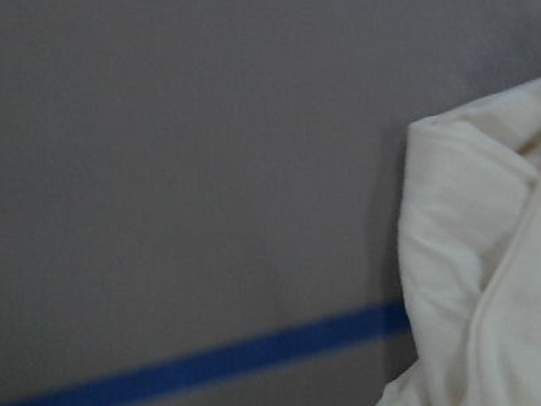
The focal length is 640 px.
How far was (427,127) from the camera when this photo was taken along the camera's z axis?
0.223 m

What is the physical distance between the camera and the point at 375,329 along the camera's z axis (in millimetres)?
206

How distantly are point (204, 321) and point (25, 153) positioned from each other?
89mm

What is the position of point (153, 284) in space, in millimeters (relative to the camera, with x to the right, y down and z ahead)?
(-39, 27, 215)

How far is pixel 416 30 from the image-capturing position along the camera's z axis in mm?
238

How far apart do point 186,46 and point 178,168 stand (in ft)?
0.160

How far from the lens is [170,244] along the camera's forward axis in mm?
219

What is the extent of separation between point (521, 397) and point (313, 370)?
63 millimetres

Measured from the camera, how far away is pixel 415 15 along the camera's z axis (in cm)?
24.0

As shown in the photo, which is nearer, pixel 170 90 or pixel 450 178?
pixel 450 178

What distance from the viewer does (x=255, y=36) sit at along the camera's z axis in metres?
0.242

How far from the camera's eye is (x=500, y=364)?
18.7 centimetres

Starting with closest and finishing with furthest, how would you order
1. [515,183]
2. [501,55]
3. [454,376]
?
[454,376], [515,183], [501,55]

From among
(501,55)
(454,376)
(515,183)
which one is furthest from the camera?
(501,55)

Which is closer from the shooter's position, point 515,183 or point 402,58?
point 515,183

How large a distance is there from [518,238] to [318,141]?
2.98 inches

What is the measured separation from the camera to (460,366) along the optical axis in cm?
19.1

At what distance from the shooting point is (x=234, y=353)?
207 millimetres

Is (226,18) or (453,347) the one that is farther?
(226,18)

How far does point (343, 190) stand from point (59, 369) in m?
0.110

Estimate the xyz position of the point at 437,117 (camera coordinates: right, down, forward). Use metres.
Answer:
(0.059, -0.030, 0.226)

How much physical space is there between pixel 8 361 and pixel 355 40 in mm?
163

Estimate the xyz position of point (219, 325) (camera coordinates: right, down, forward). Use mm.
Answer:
(-16, 40, 209)
